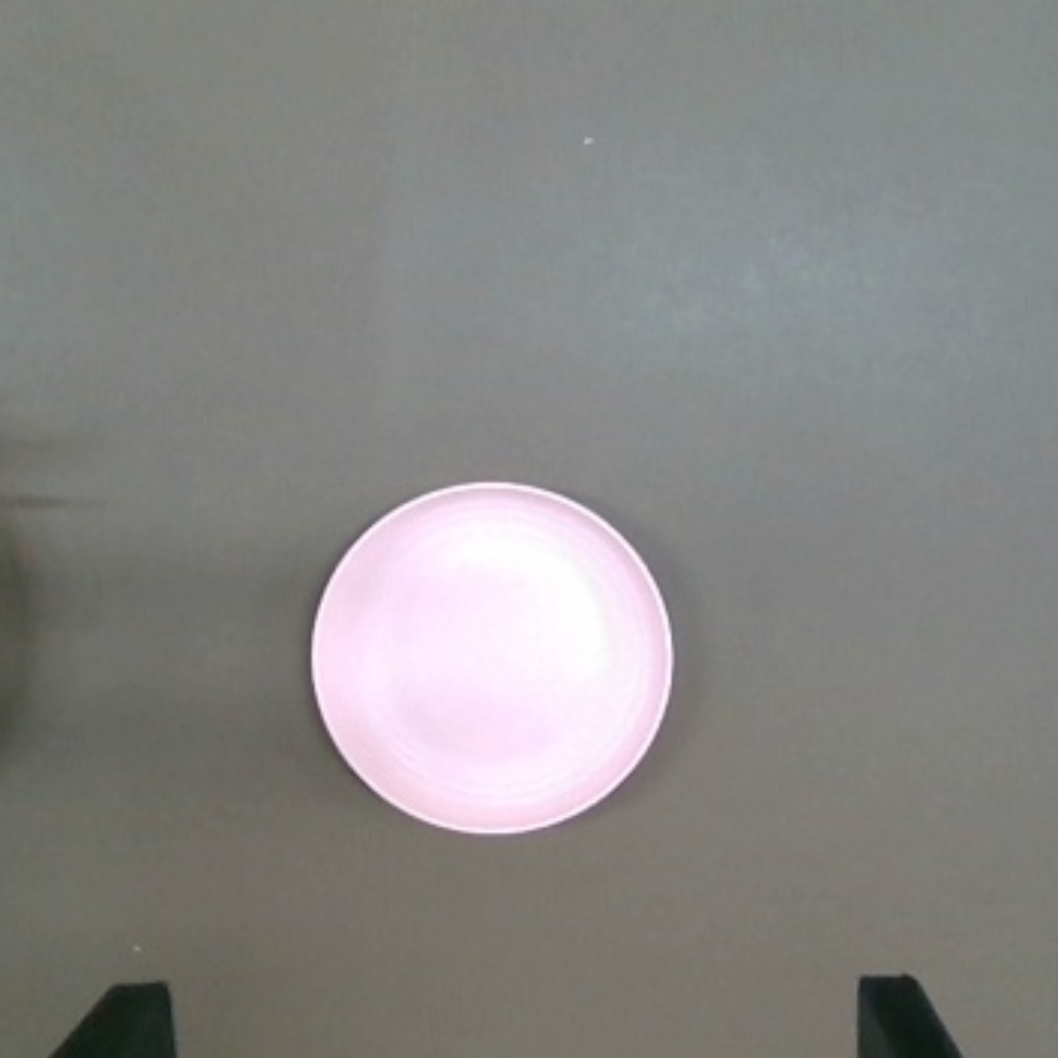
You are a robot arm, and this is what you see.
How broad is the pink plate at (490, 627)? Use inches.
7.7 inches
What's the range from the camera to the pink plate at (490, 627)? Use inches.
25.5 inches
